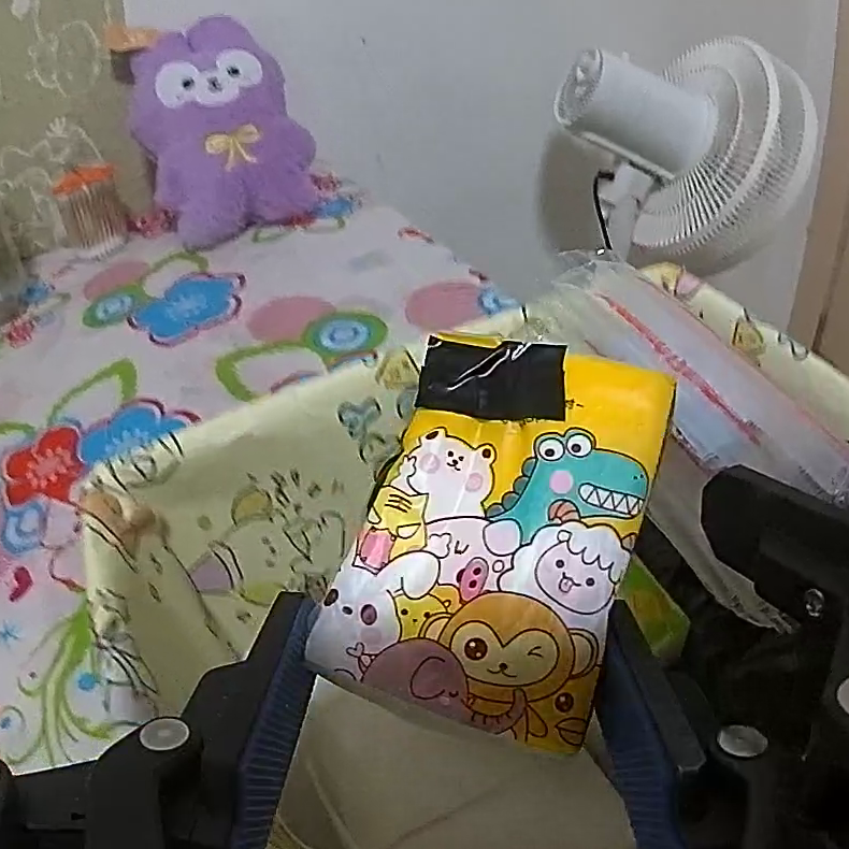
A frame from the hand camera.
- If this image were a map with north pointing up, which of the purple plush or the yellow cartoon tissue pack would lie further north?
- The purple plush.
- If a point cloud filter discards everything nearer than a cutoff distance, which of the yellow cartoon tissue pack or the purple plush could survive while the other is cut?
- The purple plush.
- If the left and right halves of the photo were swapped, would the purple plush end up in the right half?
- Yes.
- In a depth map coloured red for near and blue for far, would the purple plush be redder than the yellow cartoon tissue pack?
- No.
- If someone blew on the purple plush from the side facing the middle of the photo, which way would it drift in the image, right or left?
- Left.
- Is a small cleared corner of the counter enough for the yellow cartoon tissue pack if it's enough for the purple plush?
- Yes.
